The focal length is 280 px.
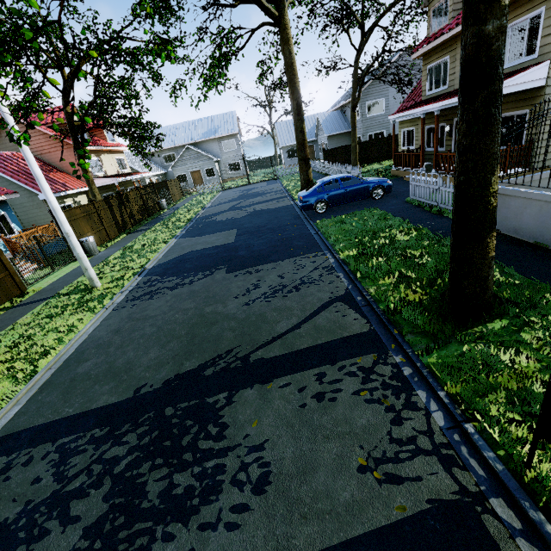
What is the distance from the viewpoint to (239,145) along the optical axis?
4053 cm

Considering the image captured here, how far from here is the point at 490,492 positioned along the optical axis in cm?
258

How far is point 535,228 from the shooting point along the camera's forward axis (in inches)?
246

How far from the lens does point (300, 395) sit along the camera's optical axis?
3971mm

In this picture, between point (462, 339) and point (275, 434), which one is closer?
point (275, 434)

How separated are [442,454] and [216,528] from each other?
2.46 meters

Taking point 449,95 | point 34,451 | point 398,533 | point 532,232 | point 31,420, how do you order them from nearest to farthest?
point 398,533, point 34,451, point 31,420, point 532,232, point 449,95

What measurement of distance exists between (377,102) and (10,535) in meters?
36.3

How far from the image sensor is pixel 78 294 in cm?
955

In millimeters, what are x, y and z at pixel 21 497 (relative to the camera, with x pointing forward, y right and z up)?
(3428, -3165, -2758)

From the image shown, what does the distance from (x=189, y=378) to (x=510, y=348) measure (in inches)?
194

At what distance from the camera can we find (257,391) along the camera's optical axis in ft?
13.8

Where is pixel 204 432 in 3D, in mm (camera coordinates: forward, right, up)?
(3729, -961, -2126)

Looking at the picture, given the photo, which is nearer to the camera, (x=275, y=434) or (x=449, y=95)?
(x=275, y=434)

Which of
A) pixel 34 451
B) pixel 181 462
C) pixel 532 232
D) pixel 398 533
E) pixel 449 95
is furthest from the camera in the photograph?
pixel 449 95

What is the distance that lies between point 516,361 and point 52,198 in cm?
1182

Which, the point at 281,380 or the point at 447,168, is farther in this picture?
the point at 447,168

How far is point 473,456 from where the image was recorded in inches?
113

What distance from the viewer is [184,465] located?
3.37m

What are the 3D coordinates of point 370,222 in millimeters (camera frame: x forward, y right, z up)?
(10211, 3526, 1962)

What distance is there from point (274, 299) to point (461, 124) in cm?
471

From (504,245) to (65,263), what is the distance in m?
16.8

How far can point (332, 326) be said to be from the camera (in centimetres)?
527
